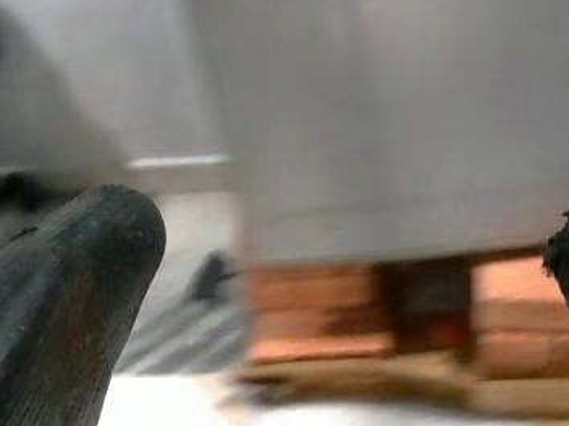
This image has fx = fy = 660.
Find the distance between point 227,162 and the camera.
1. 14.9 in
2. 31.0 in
2. 31.0 in
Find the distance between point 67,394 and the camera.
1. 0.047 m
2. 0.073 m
2. 0.073 m
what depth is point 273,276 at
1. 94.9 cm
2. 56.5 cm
1. 94.9 cm
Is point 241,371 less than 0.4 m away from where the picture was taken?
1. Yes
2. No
2. No
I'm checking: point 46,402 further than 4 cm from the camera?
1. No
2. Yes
2. Yes
